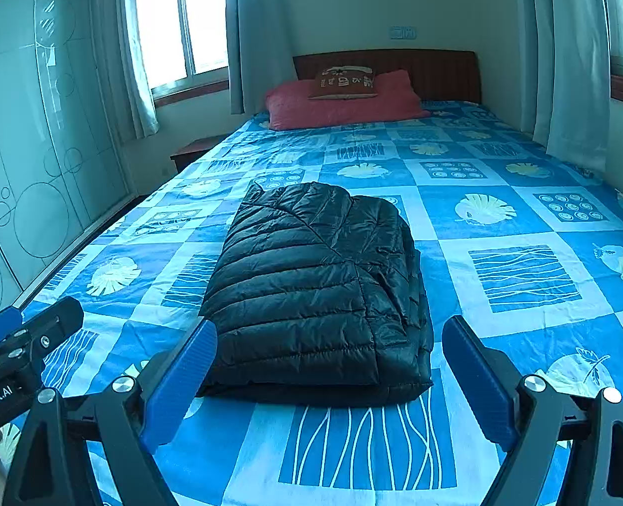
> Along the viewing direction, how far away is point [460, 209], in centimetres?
Approximately 57.2 centimetres.
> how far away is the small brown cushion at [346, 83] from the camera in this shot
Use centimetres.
I'd estimate 138.1 centimetres.
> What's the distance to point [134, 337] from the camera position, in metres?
0.387 metres from the camera.
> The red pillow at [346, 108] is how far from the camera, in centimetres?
I'd say 138.0 centimetres.
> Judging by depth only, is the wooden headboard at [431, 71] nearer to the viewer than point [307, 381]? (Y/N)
N.
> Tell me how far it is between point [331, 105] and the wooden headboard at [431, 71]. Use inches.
Best guess: 28.5 inches.
